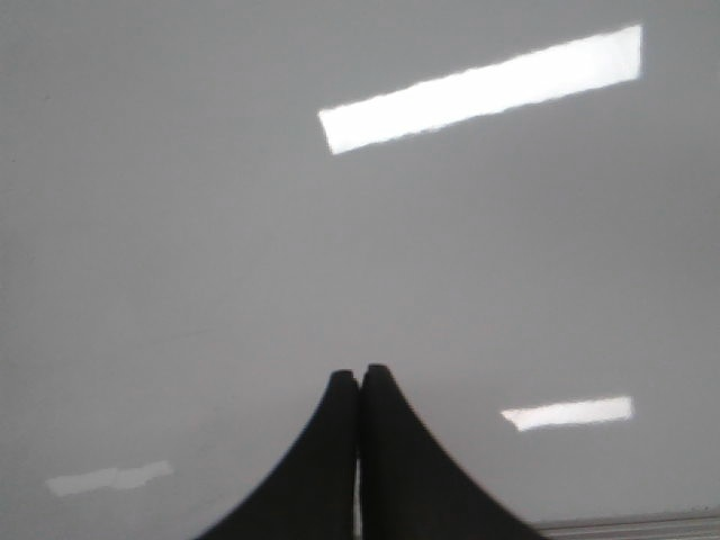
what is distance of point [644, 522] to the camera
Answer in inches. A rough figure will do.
8
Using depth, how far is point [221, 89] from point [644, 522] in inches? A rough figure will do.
10
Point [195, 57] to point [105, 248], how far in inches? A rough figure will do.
4
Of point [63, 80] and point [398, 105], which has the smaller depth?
point [398, 105]
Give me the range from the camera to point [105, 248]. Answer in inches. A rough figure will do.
11
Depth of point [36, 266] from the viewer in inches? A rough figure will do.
11
